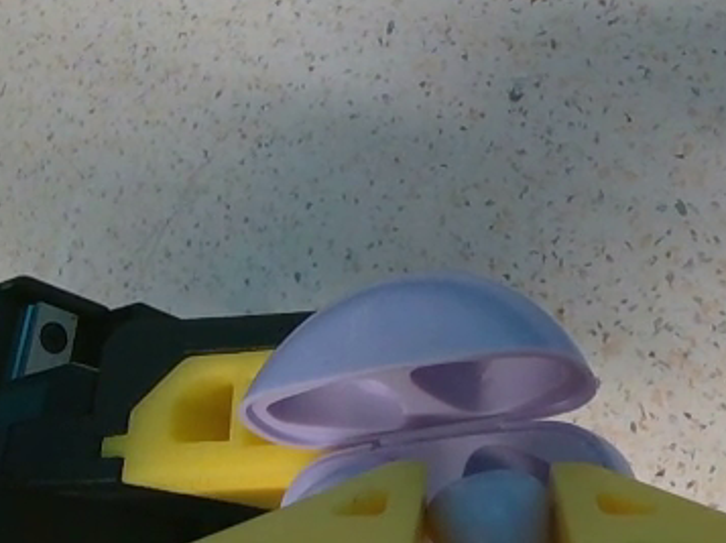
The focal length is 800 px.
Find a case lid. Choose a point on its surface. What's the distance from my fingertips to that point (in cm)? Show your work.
Where the fingertips would meet: pixel (490, 505), depth ≈ 9.3 cm
Case lid: pixel (442, 348), depth ≈ 9.4 cm
Ahead = object depth − fingertip depth = 9.4 − 9.3 = 0.1 cm
Right of the fingertips ≈ -0.6 cm
Down from the fingertips ≈ -1.8 cm
Distance = √(ahead² + right² + down²) = √(0.1² + (-0.6)² + (-1.8)²) = 1.9 cm
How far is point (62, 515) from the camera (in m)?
0.13
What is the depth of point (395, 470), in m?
0.09
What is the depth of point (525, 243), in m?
0.27
